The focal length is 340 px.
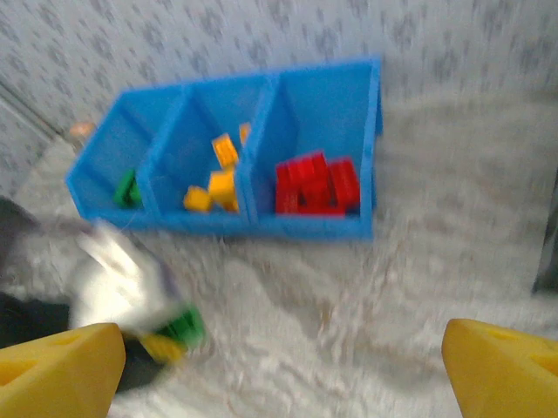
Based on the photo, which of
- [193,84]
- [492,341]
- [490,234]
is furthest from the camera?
[193,84]

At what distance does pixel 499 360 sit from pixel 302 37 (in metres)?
0.55

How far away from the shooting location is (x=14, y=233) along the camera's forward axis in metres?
0.19

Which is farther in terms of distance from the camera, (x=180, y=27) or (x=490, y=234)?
(x=180, y=27)

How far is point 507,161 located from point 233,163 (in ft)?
1.29

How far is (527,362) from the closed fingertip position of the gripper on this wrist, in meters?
0.06

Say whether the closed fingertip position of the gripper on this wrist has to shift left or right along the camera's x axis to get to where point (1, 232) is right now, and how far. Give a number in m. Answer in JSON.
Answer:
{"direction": "left", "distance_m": 0.156}

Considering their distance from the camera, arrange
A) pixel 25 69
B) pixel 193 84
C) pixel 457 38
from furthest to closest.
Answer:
pixel 25 69 → pixel 193 84 → pixel 457 38

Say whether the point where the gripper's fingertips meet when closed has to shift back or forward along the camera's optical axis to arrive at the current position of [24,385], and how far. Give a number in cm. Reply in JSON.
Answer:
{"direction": "back", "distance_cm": 3.2}

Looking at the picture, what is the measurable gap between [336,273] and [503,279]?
18.4 centimetres

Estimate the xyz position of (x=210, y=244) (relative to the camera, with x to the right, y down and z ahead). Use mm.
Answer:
(-104, 52, 511)

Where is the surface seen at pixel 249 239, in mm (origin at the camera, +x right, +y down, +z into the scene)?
(-44, 43, 496)

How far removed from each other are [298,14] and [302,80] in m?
0.10

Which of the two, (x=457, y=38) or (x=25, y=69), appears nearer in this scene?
(x=457, y=38)

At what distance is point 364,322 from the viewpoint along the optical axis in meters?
0.39

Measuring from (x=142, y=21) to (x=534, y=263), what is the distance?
0.66m

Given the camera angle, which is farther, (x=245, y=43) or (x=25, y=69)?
(x=25, y=69)

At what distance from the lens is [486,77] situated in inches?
20.64

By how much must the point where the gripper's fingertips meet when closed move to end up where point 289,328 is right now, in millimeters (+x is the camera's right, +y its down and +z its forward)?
(11, 108, 315)

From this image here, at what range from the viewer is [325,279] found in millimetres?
429

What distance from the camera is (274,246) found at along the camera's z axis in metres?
0.48

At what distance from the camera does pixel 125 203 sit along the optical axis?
1.925 ft

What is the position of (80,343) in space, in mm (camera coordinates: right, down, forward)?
(-45, 31, 77)

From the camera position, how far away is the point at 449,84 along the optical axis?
1.794 feet

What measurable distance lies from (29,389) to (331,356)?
35.8cm

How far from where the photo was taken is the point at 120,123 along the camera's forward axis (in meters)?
0.61

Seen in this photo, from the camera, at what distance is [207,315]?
1.476 feet
